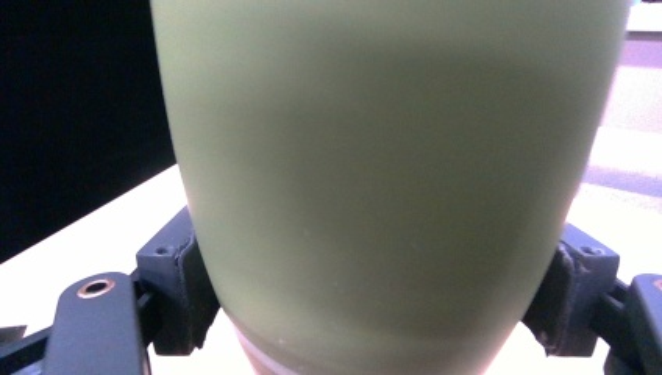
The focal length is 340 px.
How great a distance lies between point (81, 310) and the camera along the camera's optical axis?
0.058 m

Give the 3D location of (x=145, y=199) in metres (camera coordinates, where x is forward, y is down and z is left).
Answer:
(0.487, 0.017, 0.266)

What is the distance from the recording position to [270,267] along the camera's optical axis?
0.055 m

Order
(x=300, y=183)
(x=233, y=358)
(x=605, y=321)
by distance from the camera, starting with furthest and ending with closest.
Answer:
(x=233, y=358)
(x=605, y=321)
(x=300, y=183)

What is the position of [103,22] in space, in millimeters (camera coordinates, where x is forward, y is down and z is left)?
(950, -464, 639)

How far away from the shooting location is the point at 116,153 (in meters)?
1.073

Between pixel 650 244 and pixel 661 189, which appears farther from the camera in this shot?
pixel 661 189

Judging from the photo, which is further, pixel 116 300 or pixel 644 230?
pixel 644 230

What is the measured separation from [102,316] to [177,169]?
546 mm

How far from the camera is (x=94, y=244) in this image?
1.350 feet

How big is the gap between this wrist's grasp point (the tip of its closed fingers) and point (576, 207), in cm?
42.9

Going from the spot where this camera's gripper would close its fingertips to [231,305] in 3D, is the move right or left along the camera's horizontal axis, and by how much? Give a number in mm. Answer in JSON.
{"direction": "left", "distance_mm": 28}

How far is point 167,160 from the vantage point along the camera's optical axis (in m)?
1.266

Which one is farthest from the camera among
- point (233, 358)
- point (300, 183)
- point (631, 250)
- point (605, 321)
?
point (631, 250)

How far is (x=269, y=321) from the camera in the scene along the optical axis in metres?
0.063

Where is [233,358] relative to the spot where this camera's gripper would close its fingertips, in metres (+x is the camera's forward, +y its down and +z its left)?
(0.166, 0.135, 0.089)

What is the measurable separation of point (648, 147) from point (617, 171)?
0.145 meters

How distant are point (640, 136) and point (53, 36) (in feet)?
6.888

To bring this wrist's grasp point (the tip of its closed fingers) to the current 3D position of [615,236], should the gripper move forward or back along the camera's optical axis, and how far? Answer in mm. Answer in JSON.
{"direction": "forward", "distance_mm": 259}

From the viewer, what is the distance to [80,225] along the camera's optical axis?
17.52 inches

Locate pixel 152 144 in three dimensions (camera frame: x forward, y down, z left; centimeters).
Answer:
(119.0, -15.0, 62.7)

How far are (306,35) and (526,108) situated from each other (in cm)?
2.8

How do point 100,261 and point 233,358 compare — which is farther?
point 100,261

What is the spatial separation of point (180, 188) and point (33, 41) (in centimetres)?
67.3

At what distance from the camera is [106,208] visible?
47.3 cm

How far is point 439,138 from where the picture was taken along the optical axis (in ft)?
0.135

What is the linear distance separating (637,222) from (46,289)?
658 mm
